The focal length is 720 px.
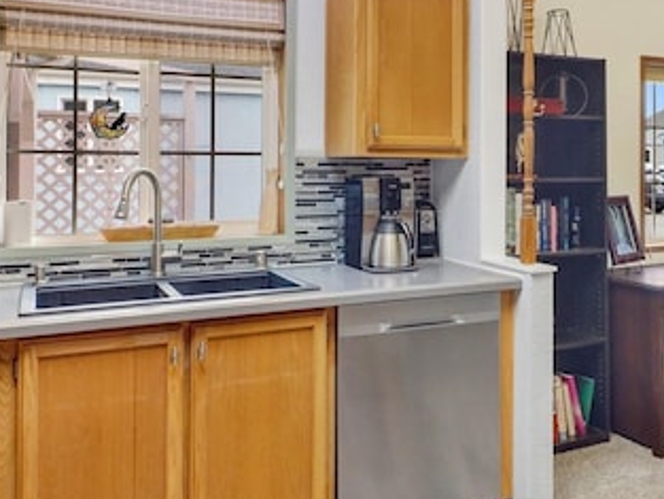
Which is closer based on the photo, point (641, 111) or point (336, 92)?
point (336, 92)

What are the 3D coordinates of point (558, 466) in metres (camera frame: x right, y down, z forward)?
(1.02, 0.97, 3.15)

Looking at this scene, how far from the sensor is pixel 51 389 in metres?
2.08

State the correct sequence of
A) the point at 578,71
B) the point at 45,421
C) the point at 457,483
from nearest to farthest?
the point at 45,421, the point at 457,483, the point at 578,71

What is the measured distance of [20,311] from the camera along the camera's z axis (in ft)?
7.09

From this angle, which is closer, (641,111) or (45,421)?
(45,421)

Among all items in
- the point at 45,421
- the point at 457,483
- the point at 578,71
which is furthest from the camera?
the point at 578,71

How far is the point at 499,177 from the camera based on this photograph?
2.83m

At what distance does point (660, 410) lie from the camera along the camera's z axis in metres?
3.23

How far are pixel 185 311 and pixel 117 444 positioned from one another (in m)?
0.43

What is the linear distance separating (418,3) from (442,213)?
0.89 metres

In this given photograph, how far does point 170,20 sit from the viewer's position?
9.36ft

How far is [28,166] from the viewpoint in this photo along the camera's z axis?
9.19 feet

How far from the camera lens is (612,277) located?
350 centimetres

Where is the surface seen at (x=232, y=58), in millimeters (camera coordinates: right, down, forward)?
(-393, -770, 2971)

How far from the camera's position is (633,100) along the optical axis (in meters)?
3.84

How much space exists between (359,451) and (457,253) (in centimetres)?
101

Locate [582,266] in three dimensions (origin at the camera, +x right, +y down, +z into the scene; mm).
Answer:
(1247, 84, 3496)

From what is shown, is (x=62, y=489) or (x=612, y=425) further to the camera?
(x=612, y=425)

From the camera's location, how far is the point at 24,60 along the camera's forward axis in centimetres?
274

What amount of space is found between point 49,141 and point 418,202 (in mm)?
1487

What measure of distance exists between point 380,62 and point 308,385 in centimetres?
125

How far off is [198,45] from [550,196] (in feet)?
5.86
